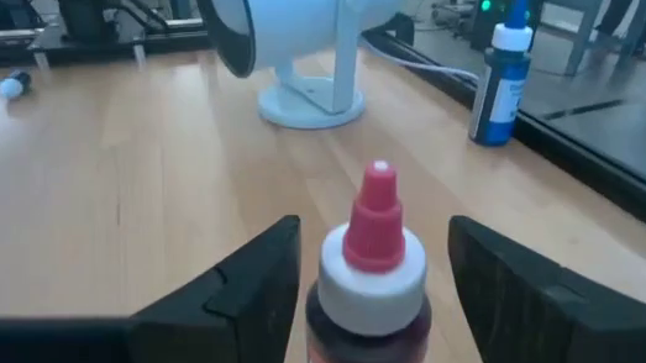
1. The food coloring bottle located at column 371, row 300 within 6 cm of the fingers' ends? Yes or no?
yes
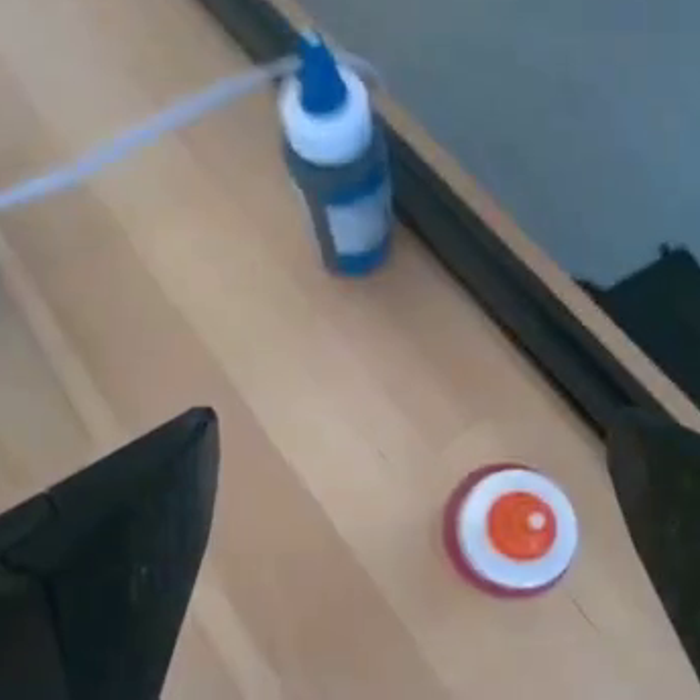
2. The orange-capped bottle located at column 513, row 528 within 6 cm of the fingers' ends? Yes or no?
no
